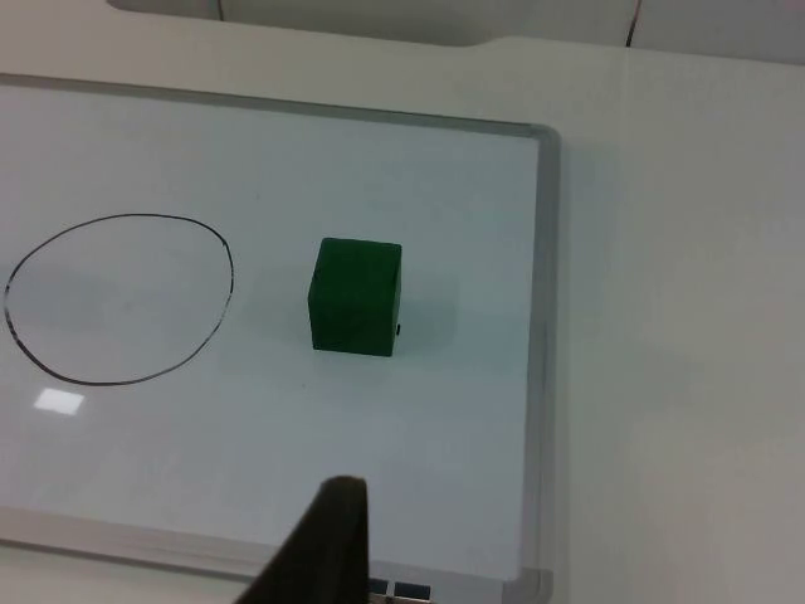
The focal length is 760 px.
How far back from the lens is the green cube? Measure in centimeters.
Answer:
43.1
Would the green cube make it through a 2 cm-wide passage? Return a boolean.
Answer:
False
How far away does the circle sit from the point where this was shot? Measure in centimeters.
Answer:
49.7
